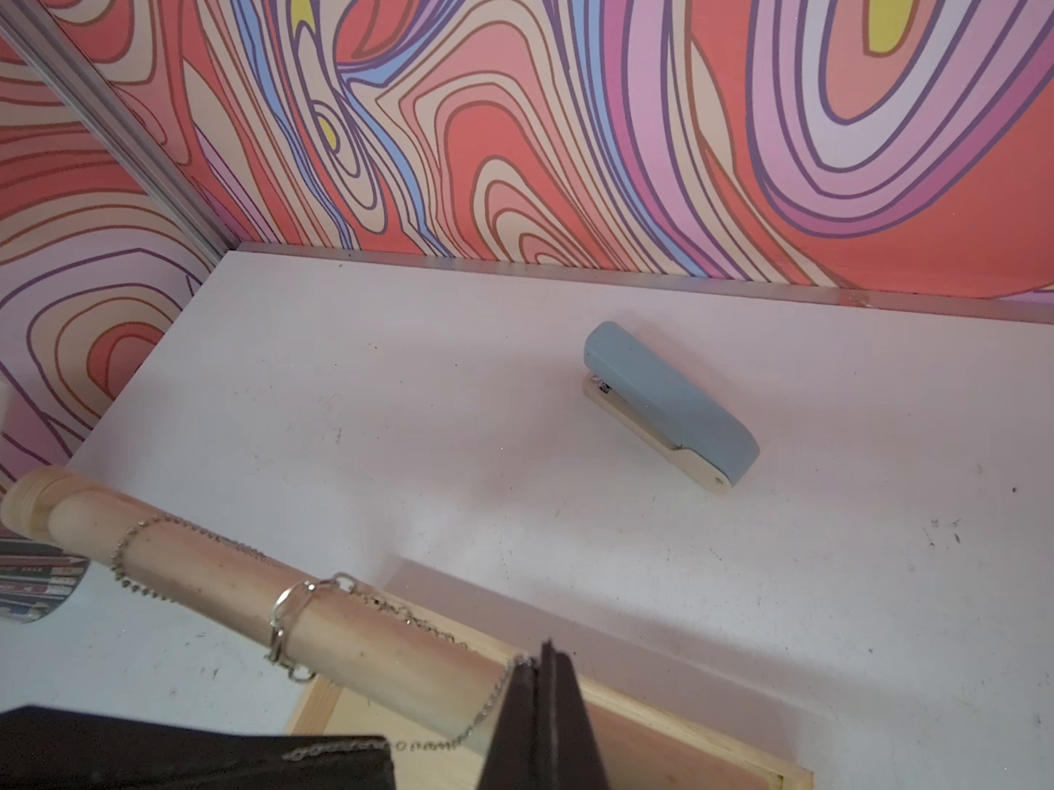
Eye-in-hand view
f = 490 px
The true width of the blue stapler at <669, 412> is 62 millimeters.
